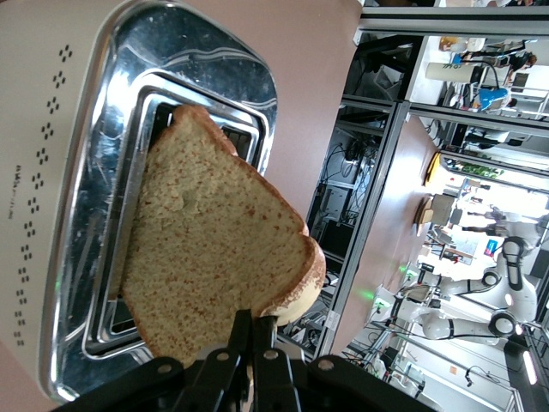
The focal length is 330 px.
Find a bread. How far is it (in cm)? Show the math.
Position in the image: (209, 249)
Edges: (129, 309), (270, 184)
Size in pixels = sqrt((270 - 129)**2 + (309 - 184)**2) = 188 px
Actual size ~ 10.6 cm
Distance = focal length * actual size / size in pixels = 330 * 10.6 / 188 = 18.6 cm
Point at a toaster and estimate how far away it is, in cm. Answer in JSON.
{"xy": [51, 164], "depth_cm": 15.9}
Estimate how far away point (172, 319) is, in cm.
17.2
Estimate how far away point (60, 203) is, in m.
0.156
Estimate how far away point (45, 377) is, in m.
0.171
